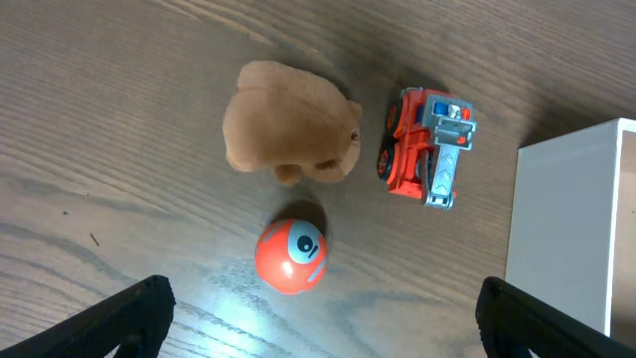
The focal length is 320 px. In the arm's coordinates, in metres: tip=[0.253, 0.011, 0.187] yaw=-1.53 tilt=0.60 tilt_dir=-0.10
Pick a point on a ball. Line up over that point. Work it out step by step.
Ball: at (290, 255)
Where the gripper would land: (299, 251)
Offset right in the image: about -0.007 m
Offset up in the image: about -0.003 m
Image right, in the arm's axes = (cos(yaw), sin(yaw)) = (cos(-1.53), sin(-1.53)) = (0.041, -0.999)
Image up, in the arm's axes = (-sin(yaw), cos(yaw)) = (0.999, 0.041)
Move = offset right * image right + offset up * image up = -0.007 * (0.041, -0.999) + (-0.003) * (0.999, 0.041) = (-0.003, 0.007) m
Goal = tip + move = (0.253, 0.011) + (-0.003, 0.007) = (0.250, 0.018) m
Distance to move = sqrt((-0.003)^2 + 0.007^2) = 0.008 m
Lined up before moving (within 0.02 m)? 0.008 < 0.02, so yes
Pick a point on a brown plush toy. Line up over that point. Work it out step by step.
Brown plush toy: at (292, 118)
Where the gripper would land: (299, 251)
Offset right in the image: about -0.008 m
Offset up in the image: about 0.088 m
Image right, in the arm's axes = (cos(yaw), sin(yaw)) = (cos(-1.53), sin(-1.53)) = (0.041, -0.999)
Image up, in the arm's axes = (-sin(yaw), cos(yaw)) = (0.999, 0.041)
Move = offset right * image right + offset up * image up = -0.008 * (0.041, -0.999) + 0.088 * (0.999, 0.041) = (0.088, 0.012) m
Goal = tip + move = (0.253, 0.011) + (0.088, 0.012) = (0.341, 0.023) m
Distance to move = sqrt(0.088^2 + 0.012^2) = 0.089 m
Lined up before moving (within 0.02 m)? 0.089 >= 0.02, so no
